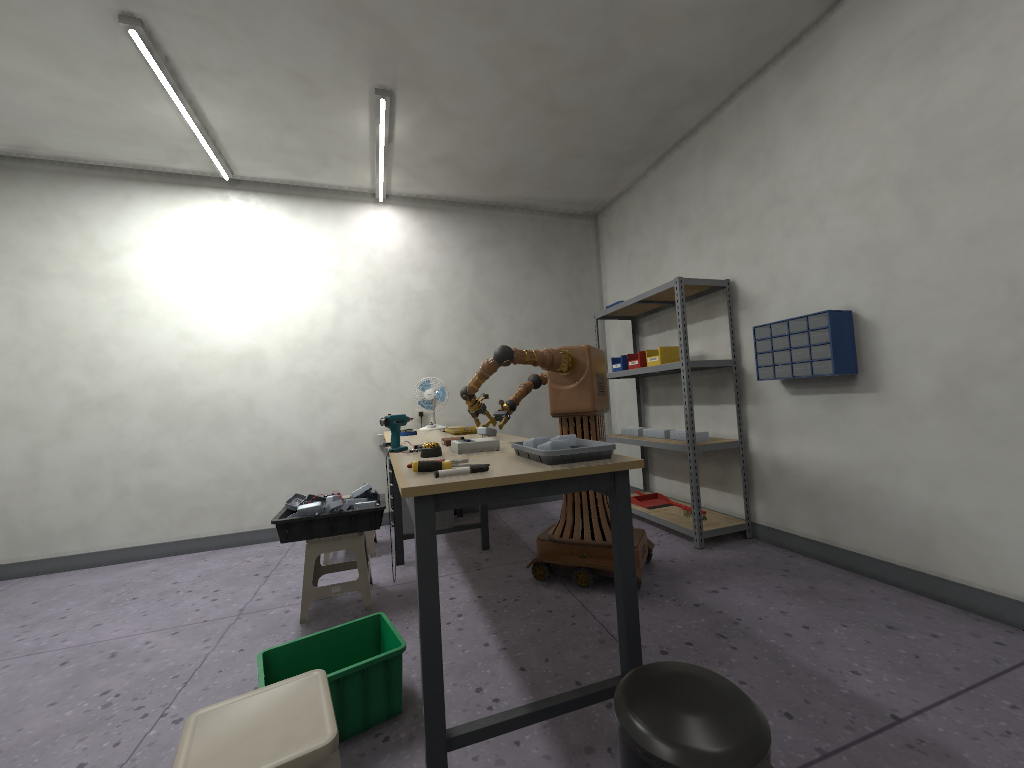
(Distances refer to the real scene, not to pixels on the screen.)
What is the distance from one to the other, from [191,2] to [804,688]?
11.297 feet

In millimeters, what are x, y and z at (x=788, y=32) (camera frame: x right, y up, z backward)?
(1403, 1783, -2063)

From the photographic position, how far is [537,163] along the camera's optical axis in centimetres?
307.2

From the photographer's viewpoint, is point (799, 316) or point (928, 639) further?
point (799, 316)

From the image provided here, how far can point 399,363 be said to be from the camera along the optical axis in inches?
131.29

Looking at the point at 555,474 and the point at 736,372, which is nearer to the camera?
the point at 555,474

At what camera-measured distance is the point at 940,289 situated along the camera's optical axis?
1.617 m

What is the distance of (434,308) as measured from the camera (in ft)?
11.331

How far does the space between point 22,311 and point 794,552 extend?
490.9cm

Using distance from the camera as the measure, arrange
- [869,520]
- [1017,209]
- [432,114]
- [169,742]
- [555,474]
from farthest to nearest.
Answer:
[432,114], [869,520], [1017,209], [169,742], [555,474]

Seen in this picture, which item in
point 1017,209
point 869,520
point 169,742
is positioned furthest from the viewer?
point 869,520

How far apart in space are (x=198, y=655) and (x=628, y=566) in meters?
1.710

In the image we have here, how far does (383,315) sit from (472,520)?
5.899 ft

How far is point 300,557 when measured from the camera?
2605 millimetres

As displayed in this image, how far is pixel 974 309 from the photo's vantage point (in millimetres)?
1528

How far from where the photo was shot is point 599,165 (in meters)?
3.147

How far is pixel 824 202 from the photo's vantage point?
2.015 metres

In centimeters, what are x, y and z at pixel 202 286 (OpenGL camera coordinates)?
(-223.3, 70.3, -293.4)

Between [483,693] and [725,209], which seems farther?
[725,209]

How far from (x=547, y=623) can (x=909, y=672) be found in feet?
3.822

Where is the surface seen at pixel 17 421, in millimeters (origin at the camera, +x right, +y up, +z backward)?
(-3130, -237, -2575)

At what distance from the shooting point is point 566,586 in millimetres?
1984

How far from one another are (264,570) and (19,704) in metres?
1.076
